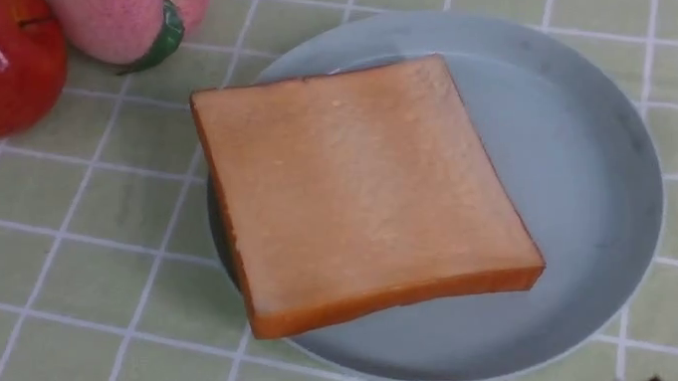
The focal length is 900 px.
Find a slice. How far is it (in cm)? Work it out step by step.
Position in the image: (372, 221)
Edge pixels: (223, 217), (492, 165)
Apparent size = √((492 − 223)² + (217 − 165)²) = 274 px
True size ≈ 10.8 cm
Distance = focal length × true size / apparent size = 900 × 10.8 / 274 = 35.5 cm
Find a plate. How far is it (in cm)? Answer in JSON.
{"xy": [559, 123], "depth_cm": 40.1}
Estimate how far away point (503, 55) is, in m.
0.42
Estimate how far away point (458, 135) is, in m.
0.37
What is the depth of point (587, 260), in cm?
36.6
